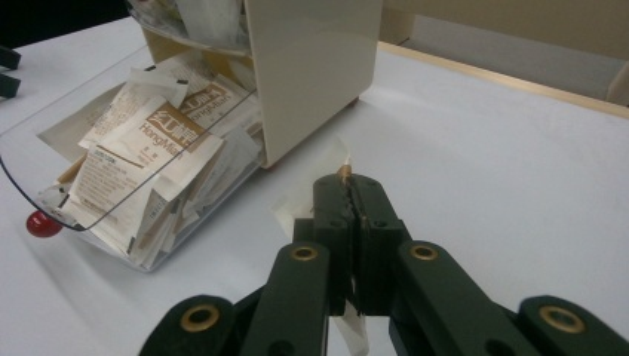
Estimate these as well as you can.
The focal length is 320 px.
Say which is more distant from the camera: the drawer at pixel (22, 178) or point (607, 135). Point (607, 135)
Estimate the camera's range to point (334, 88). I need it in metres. 0.27 m
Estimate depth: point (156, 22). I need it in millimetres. 199 mm
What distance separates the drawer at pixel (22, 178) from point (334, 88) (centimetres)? 22 cm
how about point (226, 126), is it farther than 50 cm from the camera No
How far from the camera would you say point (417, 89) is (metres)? 0.36 m
